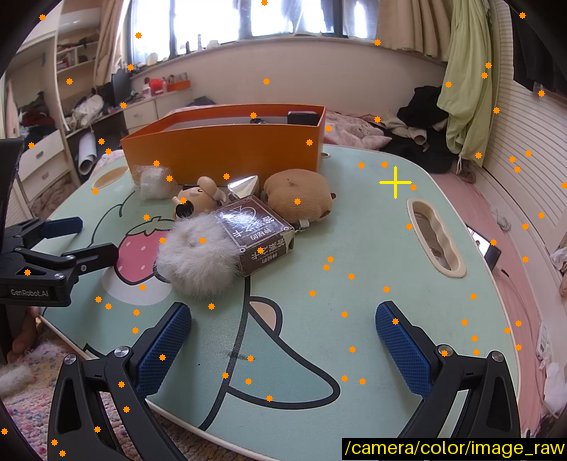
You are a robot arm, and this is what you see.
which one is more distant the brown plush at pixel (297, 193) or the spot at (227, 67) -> The spot at (227, 67)
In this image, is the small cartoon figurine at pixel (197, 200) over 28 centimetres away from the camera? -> No
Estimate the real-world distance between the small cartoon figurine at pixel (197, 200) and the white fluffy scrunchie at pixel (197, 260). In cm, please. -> Approx. 6.0 centimetres
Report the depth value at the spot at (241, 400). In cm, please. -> Approx. 7.9 centimetres
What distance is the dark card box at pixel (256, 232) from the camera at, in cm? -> Approx. 13.2 centimetres
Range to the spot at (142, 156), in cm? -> Approx. 20.0 centimetres
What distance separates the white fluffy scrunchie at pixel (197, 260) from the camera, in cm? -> Approx. 10.8 centimetres
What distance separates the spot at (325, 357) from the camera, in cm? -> Approx. 9.6 centimetres
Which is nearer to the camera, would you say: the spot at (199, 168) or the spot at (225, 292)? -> The spot at (225, 292)
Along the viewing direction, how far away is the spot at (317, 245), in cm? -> Approx. 15.3 centimetres
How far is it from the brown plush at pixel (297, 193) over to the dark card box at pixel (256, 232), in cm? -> Approx. 4.4 centimetres
